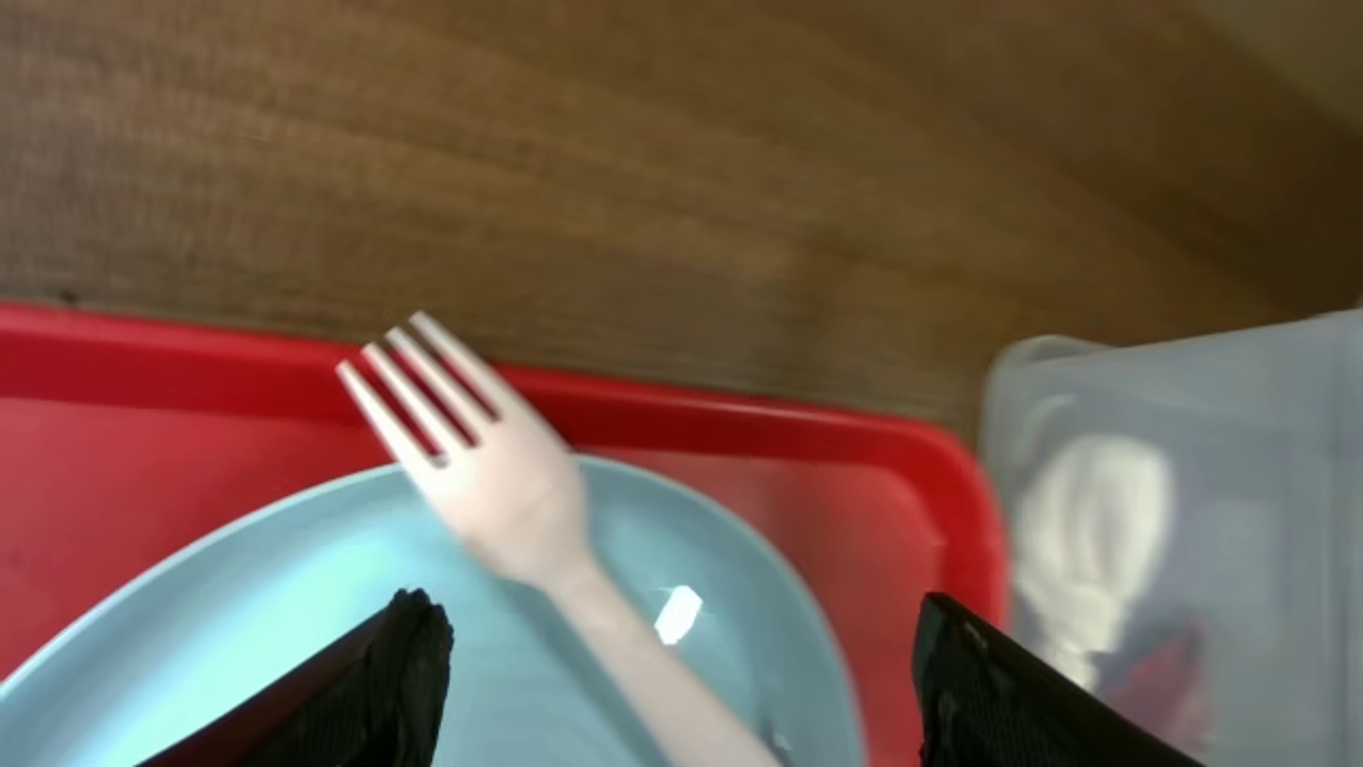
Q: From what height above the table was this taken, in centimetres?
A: 15.2
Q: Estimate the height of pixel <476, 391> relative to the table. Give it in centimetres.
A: 1.8
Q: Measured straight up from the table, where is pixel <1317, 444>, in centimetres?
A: 9.2
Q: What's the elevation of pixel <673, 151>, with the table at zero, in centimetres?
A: 0.0
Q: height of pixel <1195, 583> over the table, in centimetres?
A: 6.2
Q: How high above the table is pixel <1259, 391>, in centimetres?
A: 8.0
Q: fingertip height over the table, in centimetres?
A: 6.8
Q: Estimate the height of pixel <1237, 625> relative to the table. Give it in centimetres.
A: 7.4
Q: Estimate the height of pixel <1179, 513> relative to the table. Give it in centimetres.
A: 5.8
